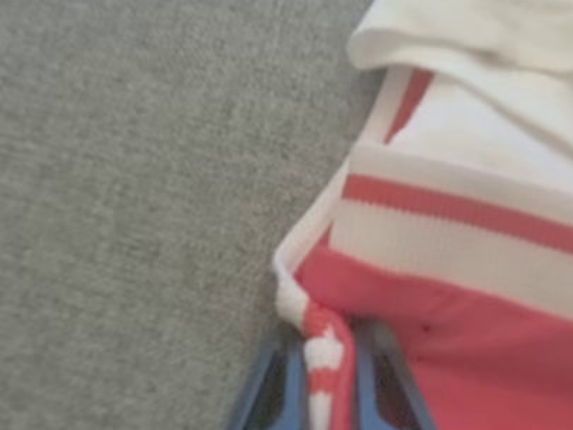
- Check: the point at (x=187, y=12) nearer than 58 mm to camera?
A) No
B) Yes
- A)
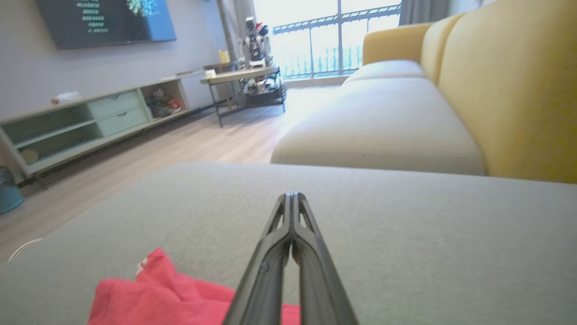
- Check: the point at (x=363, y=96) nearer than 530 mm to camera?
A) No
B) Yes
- A)
